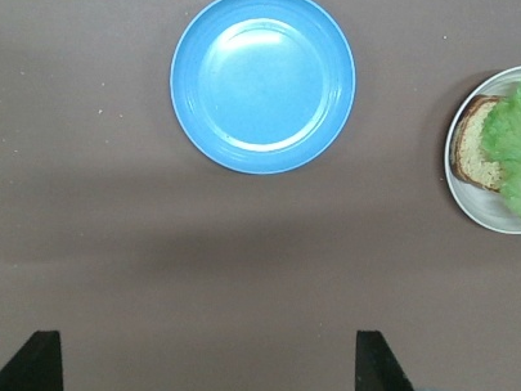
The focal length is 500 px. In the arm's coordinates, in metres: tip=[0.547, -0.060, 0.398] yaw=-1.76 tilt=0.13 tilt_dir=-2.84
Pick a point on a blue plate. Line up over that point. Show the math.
Blue plate: pixel (261, 76)
Where the gripper would land: (210, 136)
Offset right in the picture ≈ 0.059 m
Offset up in the picture ≈ 0.063 m
Picture right, in the arm's axes = (cos(yaw), sin(yaw)) = (cos(-1.76), sin(-1.76)) = (-0.188, -0.982)
Picture up, in the arm's axes = (-sin(yaw), cos(yaw)) = (0.982, -0.188)
Move = offset right × picture right + offset up × picture up = 0.059 × (-0.188, -0.982) + 0.063 × (0.982, -0.188) = (0.051, -0.070) m
Goal = tip + move = (0.547, -0.060) + (0.051, -0.070) = (0.598, -0.130) m
Distance to move = √(0.051² + (-0.070)²) = 0.087 m
Lined up to begin with (within 0.02 m)? 0.087 ≥ 0.02, so no
